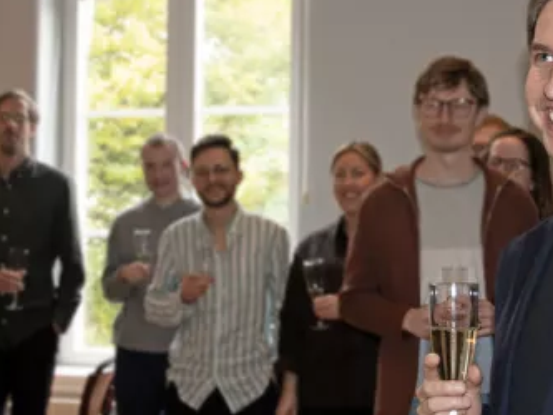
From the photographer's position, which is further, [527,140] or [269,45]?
[269,45]

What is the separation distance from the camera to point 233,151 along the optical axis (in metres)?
4.48

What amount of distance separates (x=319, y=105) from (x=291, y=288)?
3.78ft

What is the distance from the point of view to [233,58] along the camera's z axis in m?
5.98

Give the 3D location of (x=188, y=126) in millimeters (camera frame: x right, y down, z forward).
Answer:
(-438, -402, 6007)

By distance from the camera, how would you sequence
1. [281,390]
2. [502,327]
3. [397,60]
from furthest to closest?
[397,60]
[281,390]
[502,327]

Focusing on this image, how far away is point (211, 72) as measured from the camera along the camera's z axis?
6.03 meters

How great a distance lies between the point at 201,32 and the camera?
238 inches

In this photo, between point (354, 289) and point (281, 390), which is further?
point (281, 390)

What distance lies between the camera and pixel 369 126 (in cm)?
523

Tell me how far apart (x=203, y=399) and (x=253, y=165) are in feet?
6.09

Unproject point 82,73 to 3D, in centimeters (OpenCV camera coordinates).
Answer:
(-100, -69, 623)

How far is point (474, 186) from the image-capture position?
305 centimetres

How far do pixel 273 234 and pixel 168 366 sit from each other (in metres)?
0.74

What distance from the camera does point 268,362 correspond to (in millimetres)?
4420

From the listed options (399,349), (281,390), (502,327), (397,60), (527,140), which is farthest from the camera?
(397,60)

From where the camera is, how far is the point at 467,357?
1501 millimetres

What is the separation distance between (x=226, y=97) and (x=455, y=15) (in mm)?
1361

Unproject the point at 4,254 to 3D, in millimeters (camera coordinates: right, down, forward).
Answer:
(-1166, 203, 5206)

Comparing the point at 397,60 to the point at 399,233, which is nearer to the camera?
the point at 399,233

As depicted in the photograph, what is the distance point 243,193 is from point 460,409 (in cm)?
450

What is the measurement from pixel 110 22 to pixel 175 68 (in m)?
0.46

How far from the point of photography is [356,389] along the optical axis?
4.15 m
